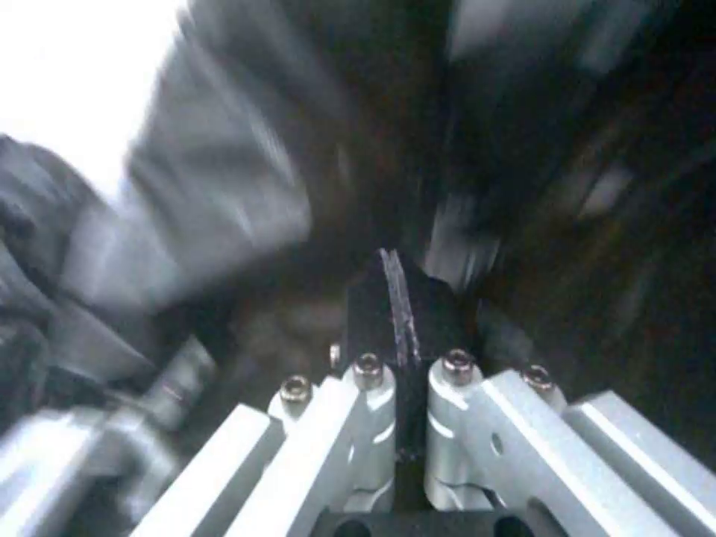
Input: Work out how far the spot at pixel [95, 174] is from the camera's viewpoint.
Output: 51.6 centimetres
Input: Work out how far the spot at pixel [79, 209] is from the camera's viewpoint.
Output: 49.0 centimetres
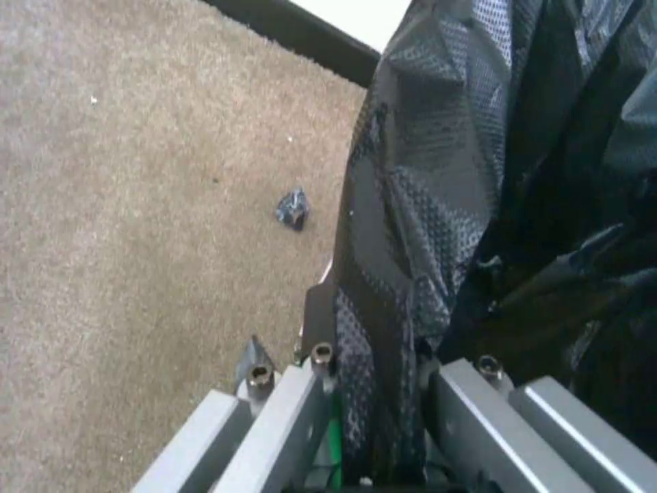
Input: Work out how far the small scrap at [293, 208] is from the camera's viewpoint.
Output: 44.3 centimetres
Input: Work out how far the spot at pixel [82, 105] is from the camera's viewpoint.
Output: 38.6 centimetres
